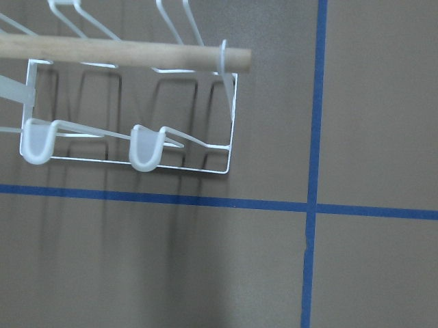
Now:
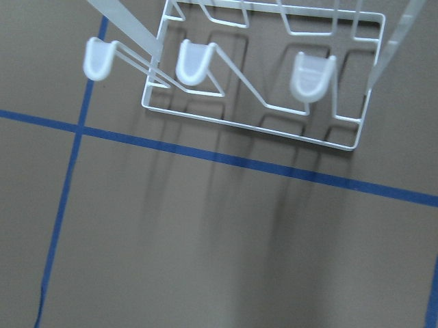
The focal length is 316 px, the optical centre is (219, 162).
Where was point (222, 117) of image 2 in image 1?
[106, 155]
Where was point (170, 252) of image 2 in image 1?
[75, 294]
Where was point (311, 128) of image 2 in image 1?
[190, 157]
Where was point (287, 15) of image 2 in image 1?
hidden
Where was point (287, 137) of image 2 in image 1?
[170, 168]
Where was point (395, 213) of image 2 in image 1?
[268, 222]
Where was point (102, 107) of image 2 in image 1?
out of view
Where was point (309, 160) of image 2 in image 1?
[192, 186]
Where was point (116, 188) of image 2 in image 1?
[7, 240]
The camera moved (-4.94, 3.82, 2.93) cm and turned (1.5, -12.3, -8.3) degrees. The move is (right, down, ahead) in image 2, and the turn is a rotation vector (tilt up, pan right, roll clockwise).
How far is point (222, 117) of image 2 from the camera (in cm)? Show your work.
Match in image 1: (106, 155)
Lens distortion: small
Without the rotation = (106, 155) rotated by (-1.5, 12.3, 8.3) degrees = (179, 153)
Parallax in x = 179 - 222 = -43 px
Pixels from centre = 179 - 219 = -40 px
Depth = (focal length × move right - pixels from centre × move ahead) / parallax = (316 × (-4.94) - (-40) × 2.93) / (-43) = (-1561.04 - (-117.2)) / (-43) = -1443.84 / (-43) = 33.6 cm
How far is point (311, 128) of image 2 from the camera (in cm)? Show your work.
Match in image 1: (190, 157)
Lens distortion: small
Without the rotation = (190, 157) rotated by (-1.5, 12.3, 8.3) degrees = (258, 166)
Parallax in x = 258 - 311 = -53 px
Pixels from centre = 258 - 219 = 39 px
Depth = (focal length × move right - pixels from centre × move ahead) / parallax = (316 × (-4.94) - 39 × 2.93) / (-53) = (-1561.04 - 114.27) / (-53) = -1675.31 / (-53) = 31.6 cm
